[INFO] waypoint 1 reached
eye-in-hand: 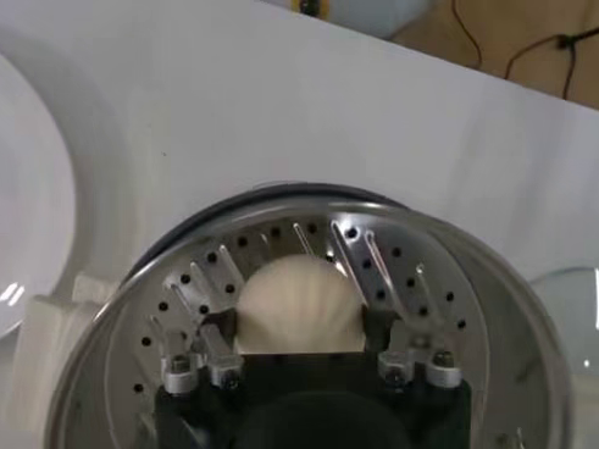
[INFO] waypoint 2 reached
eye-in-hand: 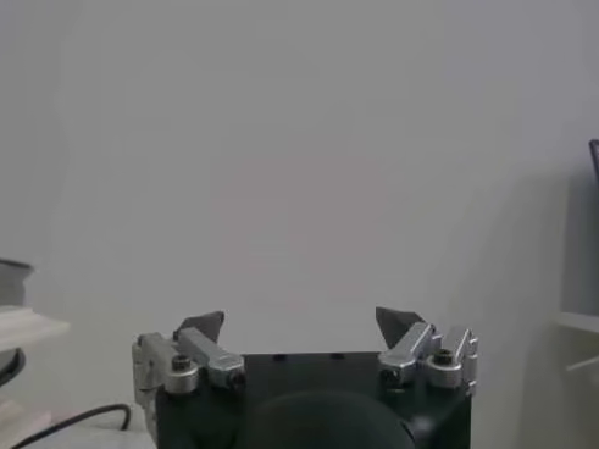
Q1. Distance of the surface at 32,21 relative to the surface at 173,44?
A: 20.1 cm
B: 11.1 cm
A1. A

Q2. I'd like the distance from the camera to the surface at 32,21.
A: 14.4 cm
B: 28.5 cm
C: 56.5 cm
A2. C

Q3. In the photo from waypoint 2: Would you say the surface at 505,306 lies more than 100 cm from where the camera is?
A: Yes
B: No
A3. B

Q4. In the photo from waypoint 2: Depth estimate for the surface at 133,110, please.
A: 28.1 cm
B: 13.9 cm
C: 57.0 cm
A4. C

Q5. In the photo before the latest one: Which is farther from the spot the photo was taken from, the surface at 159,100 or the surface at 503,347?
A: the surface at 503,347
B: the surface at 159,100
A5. B

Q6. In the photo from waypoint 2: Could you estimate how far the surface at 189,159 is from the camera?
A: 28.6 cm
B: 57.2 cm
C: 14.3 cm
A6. B

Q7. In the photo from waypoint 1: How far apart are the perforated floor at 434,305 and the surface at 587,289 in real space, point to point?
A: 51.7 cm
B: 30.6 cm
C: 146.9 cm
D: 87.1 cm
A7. B

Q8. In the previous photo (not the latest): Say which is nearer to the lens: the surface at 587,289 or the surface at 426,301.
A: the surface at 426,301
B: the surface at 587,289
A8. A

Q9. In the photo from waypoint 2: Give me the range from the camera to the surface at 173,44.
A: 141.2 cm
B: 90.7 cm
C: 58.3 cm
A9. C

